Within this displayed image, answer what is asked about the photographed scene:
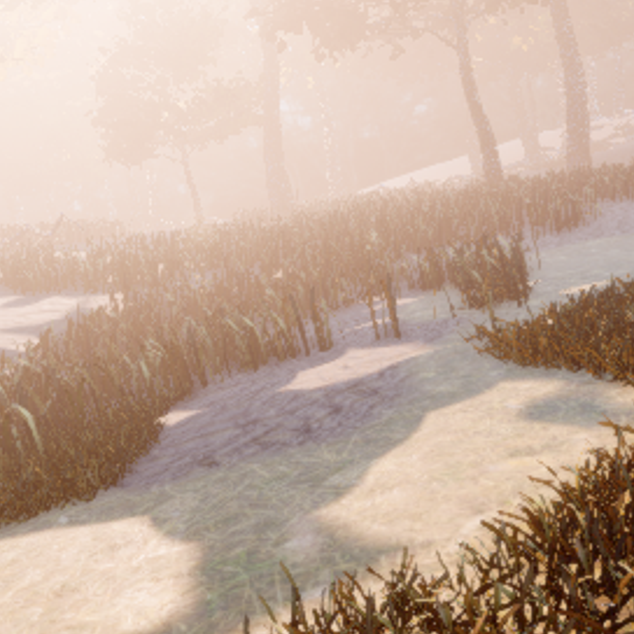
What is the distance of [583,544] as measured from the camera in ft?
14.3

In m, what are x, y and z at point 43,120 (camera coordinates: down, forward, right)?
(-17.61, 66.21, -24.97)

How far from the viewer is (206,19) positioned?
139 feet

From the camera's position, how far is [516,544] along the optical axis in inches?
185

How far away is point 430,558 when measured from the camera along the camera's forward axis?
517 centimetres

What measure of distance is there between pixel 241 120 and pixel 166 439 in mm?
36709

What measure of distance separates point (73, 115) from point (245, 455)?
58.7 metres

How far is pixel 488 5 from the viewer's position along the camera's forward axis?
39833 millimetres

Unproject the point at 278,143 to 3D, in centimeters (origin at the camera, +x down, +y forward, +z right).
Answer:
(-1079, 4765, -267)

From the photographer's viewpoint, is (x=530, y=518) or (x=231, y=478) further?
(x=231, y=478)

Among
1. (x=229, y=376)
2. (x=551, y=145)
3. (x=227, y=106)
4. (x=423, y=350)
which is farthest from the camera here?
(x=551, y=145)

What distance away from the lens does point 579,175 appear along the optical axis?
1285 inches

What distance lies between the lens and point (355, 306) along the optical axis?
19498 mm

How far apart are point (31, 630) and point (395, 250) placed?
19.8 metres

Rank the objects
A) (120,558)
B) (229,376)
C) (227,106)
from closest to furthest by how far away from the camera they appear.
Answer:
1. (120,558)
2. (229,376)
3. (227,106)

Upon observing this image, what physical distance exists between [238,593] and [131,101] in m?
41.2

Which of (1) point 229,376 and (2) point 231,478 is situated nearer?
(2) point 231,478

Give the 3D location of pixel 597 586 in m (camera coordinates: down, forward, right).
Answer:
(1.54, 4.33, 1.57)

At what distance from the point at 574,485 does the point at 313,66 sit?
66.0 metres

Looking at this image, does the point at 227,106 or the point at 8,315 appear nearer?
the point at 8,315

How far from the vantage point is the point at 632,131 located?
75.5m

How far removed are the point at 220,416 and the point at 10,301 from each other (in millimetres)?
15439

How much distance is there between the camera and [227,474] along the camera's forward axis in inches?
315
